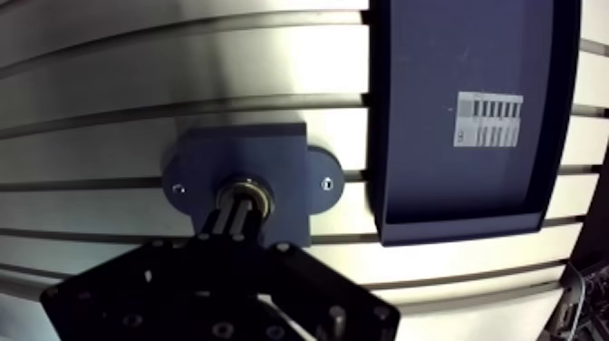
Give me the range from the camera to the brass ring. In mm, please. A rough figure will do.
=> 192 mm
